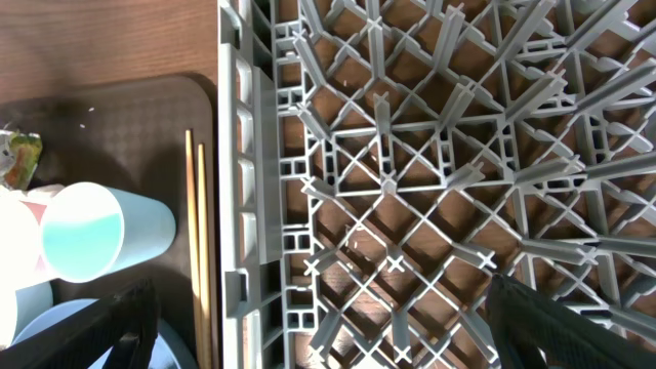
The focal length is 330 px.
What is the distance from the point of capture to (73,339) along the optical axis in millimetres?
64

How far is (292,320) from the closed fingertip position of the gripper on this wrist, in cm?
21.9

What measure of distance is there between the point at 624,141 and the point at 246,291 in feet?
0.996

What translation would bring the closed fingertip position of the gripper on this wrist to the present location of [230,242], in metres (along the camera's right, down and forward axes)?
(-0.062, 0.004, 0.124)

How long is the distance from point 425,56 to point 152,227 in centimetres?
28.3

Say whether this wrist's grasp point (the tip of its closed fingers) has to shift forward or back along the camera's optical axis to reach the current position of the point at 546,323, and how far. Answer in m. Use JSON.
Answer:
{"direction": "back", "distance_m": 0.024}

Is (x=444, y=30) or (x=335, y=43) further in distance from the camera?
(x=335, y=43)

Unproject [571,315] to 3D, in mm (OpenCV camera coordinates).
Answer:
(52, 28, 69)

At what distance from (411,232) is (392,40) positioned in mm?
175

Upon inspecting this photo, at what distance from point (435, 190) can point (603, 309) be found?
0.148 metres

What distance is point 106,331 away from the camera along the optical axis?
0.074 m

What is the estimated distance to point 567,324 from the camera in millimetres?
66

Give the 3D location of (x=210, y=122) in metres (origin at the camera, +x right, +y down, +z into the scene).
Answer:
(-0.115, -0.061, 0.335)

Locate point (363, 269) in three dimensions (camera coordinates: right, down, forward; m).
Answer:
(0.034, 0.076, 0.294)

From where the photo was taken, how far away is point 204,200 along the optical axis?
0.327 meters

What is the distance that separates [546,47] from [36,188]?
0.530 meters

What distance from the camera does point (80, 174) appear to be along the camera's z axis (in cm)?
36.1

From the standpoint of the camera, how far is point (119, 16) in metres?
0.382

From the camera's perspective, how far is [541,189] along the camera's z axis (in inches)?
10.35

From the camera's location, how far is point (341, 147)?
0.297 m

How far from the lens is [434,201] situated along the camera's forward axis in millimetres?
283

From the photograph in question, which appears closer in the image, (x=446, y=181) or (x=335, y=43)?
(x=446, y=181)

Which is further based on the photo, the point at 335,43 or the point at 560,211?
the point at 335,43

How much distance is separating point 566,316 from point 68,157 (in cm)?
45.3

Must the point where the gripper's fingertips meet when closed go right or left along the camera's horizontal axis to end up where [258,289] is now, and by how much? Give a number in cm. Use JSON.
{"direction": "left", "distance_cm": 5.0}
